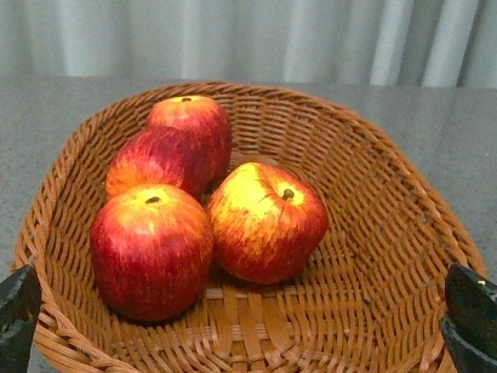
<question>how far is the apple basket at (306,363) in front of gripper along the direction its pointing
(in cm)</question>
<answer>8.3</answer>
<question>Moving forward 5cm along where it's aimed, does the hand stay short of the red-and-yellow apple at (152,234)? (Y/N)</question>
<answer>Y.</answer>
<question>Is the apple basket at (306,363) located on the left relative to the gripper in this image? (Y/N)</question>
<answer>N.</answer>
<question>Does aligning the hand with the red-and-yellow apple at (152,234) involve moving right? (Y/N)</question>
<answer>N.</answer>
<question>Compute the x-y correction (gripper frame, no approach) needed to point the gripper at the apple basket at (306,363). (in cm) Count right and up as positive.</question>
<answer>4.9, -13.4</answer>
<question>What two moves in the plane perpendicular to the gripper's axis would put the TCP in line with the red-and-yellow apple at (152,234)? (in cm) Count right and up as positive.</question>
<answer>-2.8, -7.6</answer>
